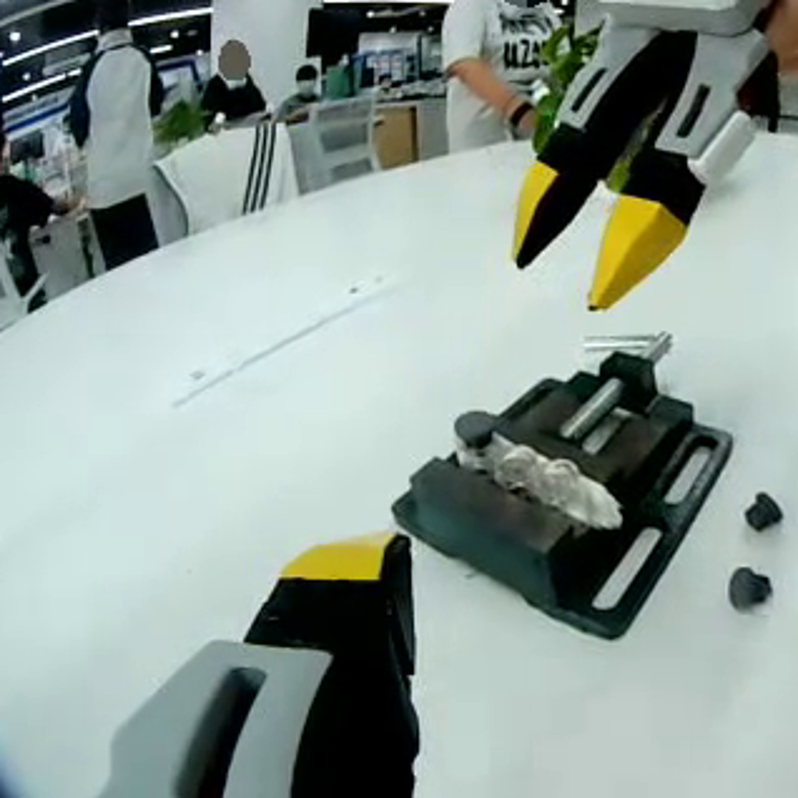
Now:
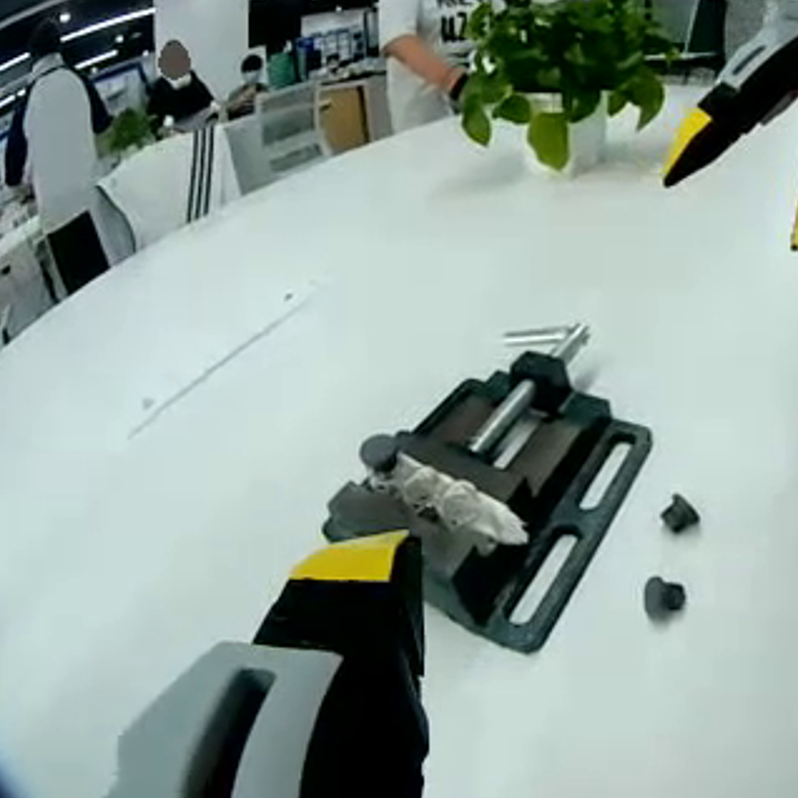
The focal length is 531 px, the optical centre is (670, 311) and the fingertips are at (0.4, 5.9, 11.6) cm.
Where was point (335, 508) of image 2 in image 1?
[417, 481]
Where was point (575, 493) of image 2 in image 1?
[660, 488]
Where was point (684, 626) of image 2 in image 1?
[768, 617]
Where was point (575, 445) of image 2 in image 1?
[662, 442]
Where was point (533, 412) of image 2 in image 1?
[618, 411]
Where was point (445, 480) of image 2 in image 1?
[541, 460]
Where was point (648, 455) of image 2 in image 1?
[730, 457]
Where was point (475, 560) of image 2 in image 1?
[569, 541]
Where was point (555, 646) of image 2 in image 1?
[638, 632]
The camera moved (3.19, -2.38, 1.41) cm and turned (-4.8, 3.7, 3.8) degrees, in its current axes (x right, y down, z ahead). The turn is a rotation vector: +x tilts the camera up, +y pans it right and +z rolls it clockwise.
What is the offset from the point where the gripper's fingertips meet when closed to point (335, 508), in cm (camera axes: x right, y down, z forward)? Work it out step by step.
Same point in image 1: (417, 481)
Lens distortion: too large to triangulate
Depth by eye ≈ 19.5 cm
Right of the camera ≈ -15.3 cm
Down from the camera ≈ 9.0 cm
From the fingertips = (right, down, depth) - fingertips = (-15.3, 9.0, 19.5) - (0.4, 5.9, 11.6) = (-15.7, 3.1, 7.9) cm
Is that point where the fingertips would close? no
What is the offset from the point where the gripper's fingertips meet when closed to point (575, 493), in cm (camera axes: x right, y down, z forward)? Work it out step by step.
Same point in image 1: (660, 488)
Lens distortion: too large to triangulate
Depth by eye ≈ 26.2 cm
Right of the camera ≈ -4.9 cm
Down from the camera ≈ 9.5 cm
From the fingertips = (right, down, depth) - fingertips = (-4.9, 9.5, 26.2) - (0.4, 5.9, 11.6) = (-5.3, 3.6, 14.6) cm
Is that point where the fingertips would close? no
